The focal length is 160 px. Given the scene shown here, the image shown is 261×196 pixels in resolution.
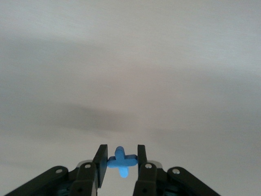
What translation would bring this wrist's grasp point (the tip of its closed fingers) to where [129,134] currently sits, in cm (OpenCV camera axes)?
(0.7, -1.1, 7.3)

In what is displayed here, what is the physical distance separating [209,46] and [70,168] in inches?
10.84

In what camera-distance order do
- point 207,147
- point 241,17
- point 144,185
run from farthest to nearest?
point 207,147 → point 241,17 → point 144,185

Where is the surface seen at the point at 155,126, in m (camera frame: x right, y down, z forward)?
(0.035, 0.039, 0.232)

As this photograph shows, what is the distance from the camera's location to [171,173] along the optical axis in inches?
4.25

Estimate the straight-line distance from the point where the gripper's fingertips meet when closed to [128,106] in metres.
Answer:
0.08

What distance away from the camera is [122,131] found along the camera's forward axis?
9.31 inches

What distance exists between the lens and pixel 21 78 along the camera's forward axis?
0.22m

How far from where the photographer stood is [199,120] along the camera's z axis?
22.8cm

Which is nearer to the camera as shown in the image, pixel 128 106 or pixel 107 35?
pixel 107 35

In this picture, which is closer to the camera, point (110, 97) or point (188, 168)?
point (110, 97)

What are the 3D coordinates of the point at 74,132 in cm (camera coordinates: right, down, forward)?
(-8.8, 4.9, 24.0)

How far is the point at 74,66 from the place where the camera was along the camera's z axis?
211mm

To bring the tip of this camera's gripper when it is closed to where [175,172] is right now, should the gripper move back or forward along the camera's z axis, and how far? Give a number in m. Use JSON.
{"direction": "back", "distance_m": 0.057}

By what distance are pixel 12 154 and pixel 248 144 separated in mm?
373

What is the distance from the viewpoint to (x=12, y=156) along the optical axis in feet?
0.85

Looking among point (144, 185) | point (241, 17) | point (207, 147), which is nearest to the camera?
point (144, 185)

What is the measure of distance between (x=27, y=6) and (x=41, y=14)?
0.02 m

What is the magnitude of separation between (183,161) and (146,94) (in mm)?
126

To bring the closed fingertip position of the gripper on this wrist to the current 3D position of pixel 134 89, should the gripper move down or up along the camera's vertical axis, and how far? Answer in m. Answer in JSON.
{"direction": "up", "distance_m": 0.077}

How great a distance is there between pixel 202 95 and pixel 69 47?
18.7cm

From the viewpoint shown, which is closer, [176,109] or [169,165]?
[176,109]

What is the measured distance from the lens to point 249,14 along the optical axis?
18.4 centimetres

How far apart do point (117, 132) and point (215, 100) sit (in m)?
0.15

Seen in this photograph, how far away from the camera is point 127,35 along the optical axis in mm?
196

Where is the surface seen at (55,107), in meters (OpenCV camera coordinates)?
(-0.111, 0.011, 0.229)

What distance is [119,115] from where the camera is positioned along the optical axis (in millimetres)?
229
